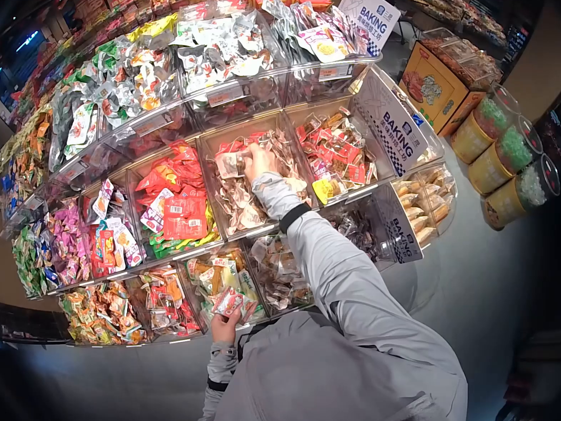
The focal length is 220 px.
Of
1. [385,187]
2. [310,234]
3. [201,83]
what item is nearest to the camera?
[310,234]

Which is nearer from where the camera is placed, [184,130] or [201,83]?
[201,83]

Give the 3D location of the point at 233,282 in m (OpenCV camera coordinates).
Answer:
(-0.171, 0.265, 0.761)

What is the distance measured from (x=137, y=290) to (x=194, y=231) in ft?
1.486

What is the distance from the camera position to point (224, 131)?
22.96 inches

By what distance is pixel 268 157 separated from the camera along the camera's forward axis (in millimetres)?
434

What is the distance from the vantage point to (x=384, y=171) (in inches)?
25.09

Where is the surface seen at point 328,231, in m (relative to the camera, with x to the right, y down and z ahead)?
(0.080, 0.035, 0.366)

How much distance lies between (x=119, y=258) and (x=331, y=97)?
81.0 centimetres

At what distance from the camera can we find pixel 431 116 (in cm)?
182.4

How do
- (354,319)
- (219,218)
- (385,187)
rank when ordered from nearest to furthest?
(354,319) < (219,218) < (385,187)

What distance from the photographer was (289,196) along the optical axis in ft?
1.316

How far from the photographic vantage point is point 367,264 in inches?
12.09

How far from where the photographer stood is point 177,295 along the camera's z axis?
2.257ft

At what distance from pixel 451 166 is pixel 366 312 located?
8.397 feet

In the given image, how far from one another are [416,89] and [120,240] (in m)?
2.896

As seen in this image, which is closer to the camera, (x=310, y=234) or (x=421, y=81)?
(x=310, y=234)

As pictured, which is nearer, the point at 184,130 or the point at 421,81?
the point at 184,130

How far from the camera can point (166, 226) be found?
0.536 meters

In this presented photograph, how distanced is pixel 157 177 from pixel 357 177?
1.935 feet

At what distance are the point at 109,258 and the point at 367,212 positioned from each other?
0.921 metres

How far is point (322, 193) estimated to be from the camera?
536mm

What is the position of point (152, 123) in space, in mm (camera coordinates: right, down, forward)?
(-286, -191, 403)
